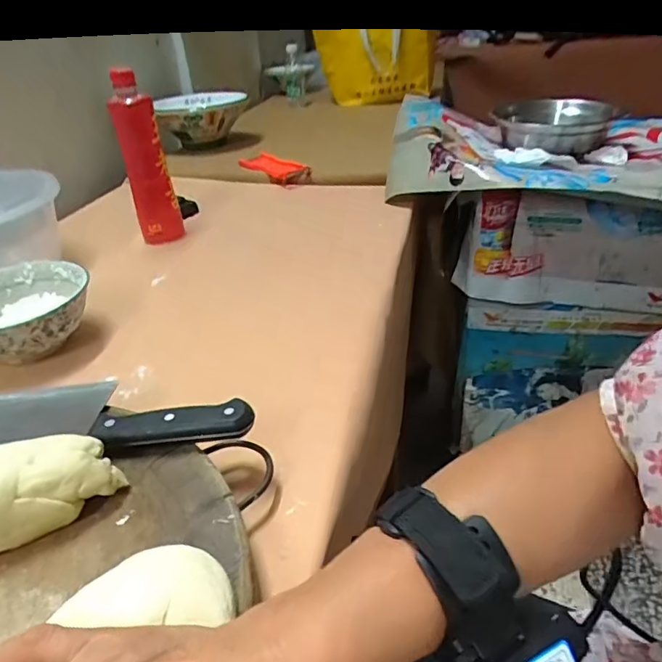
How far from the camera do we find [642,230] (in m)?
0.78

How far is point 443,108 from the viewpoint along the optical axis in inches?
35.58

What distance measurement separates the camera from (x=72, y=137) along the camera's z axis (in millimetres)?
908

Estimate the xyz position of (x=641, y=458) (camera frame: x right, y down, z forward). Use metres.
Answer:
(0.127, 0.052, 0.211)

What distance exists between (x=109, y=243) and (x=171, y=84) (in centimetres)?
86.4

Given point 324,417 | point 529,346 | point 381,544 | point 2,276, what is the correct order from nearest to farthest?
point 381,544, point 324,417, point 2,276, point 529,346

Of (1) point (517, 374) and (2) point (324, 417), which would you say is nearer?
(2) point (324, 417)

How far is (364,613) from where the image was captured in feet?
0.65

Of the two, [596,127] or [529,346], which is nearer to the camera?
[596,127]

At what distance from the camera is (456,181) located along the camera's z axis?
0.77 meters

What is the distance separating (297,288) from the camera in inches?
33.89

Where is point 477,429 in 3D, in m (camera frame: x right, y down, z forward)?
(0.300, 0.200, 1.050)

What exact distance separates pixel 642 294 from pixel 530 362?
0.21 metres

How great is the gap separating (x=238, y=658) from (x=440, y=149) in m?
0.77

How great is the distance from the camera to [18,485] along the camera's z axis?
0.28 metres

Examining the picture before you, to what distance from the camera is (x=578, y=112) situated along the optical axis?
872 mm

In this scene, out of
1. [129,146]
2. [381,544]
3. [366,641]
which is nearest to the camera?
[366,641]

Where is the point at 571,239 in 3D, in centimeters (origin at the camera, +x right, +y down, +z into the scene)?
(37.5, -14.3, 80.3)

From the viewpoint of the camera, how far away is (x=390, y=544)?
22.3 cm

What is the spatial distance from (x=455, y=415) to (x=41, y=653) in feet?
3.07

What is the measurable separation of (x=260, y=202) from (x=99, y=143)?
0.31 metres

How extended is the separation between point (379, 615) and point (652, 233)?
2.584 feet

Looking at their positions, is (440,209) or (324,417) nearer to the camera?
(324,417)
